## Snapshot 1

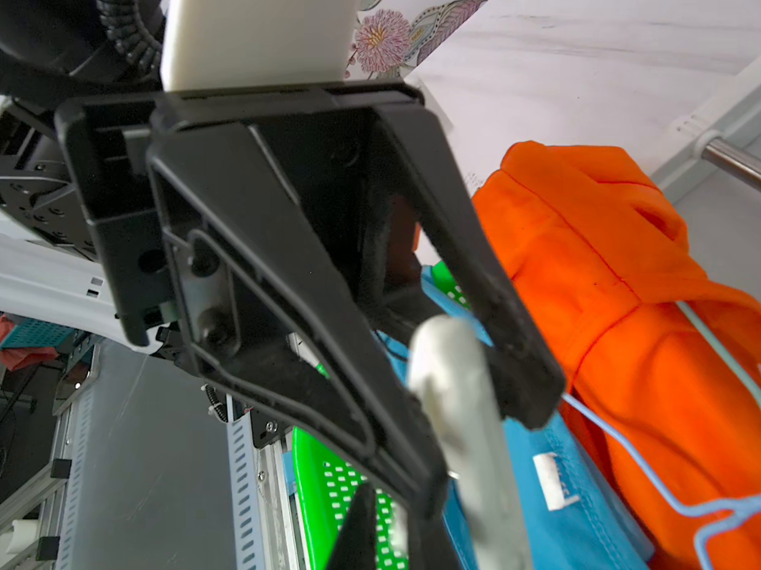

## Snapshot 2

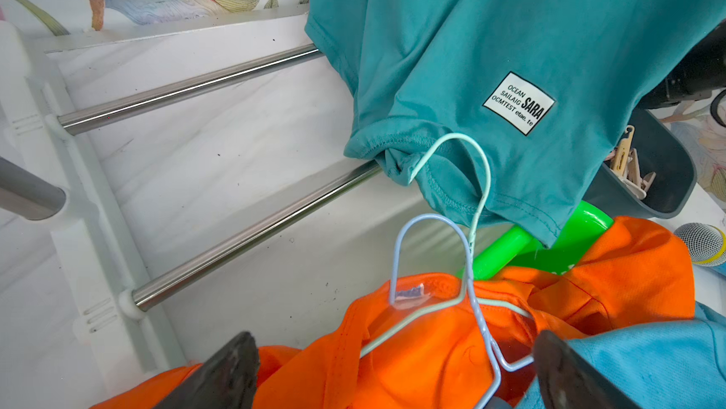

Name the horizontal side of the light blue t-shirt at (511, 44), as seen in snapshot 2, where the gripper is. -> Left
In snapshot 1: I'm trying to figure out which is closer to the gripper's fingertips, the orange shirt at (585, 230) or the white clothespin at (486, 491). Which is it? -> The white clothespin
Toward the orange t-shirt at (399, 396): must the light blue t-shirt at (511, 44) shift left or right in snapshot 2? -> Left
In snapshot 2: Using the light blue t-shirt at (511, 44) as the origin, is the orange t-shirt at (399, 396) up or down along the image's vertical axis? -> Down
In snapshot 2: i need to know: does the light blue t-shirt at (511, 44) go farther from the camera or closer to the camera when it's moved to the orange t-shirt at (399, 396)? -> Closer
